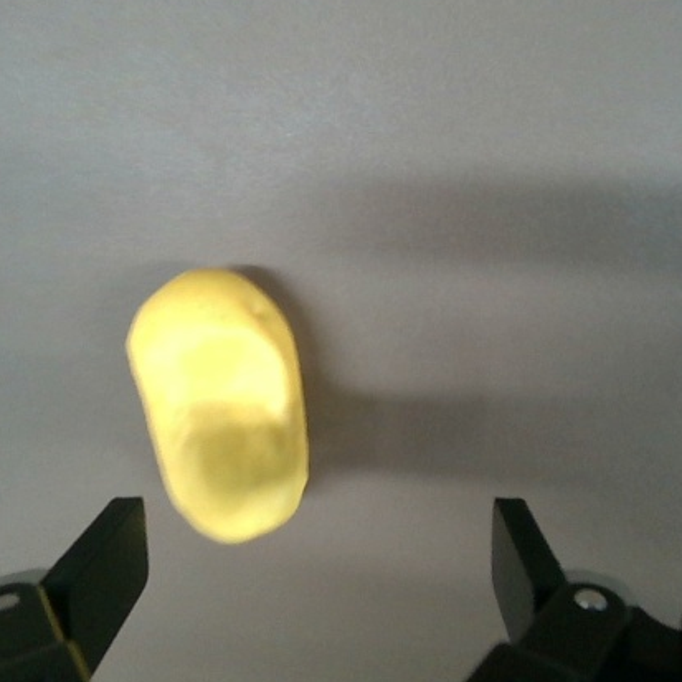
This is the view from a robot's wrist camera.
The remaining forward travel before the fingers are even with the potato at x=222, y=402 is 36 mm.
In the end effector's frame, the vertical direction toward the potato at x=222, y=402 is up.
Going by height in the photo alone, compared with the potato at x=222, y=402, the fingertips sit lower.
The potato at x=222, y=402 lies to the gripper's left.
